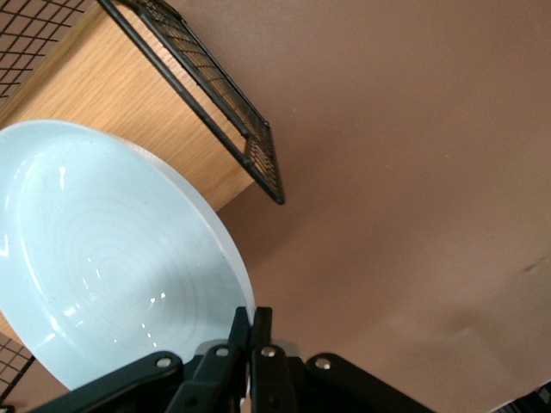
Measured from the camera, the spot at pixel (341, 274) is 48.0 centimeters away.
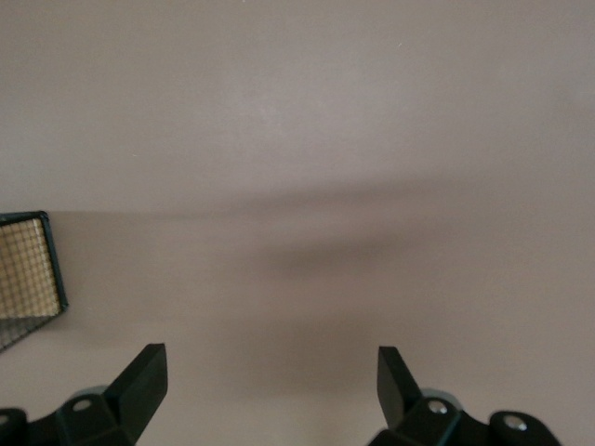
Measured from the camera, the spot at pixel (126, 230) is 52.9 centimeters away.
